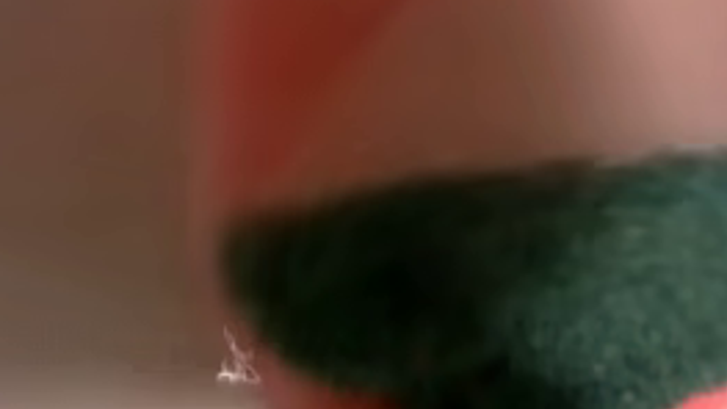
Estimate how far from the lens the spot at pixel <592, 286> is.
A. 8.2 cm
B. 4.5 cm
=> A. 8.2 cm
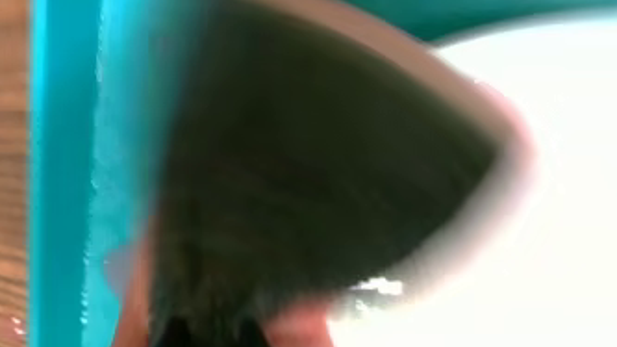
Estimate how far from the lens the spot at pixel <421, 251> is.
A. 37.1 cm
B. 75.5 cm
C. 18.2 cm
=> C. 18.2 cm
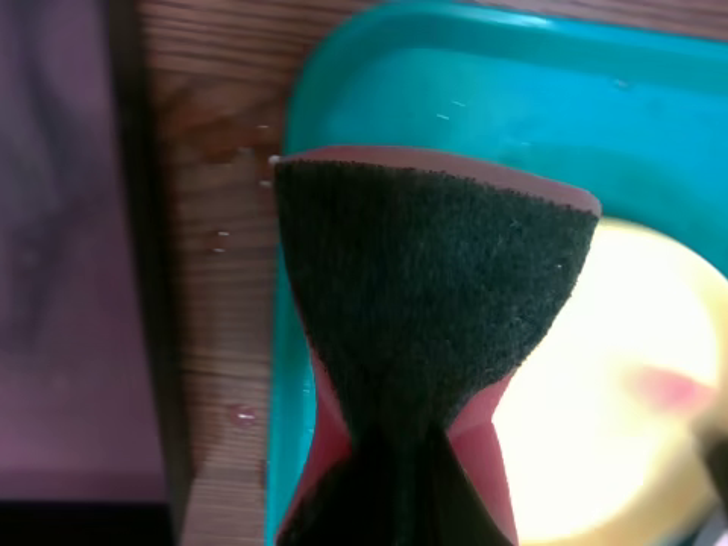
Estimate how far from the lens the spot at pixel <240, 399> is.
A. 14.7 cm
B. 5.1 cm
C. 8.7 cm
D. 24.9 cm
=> D. 24.9 cm
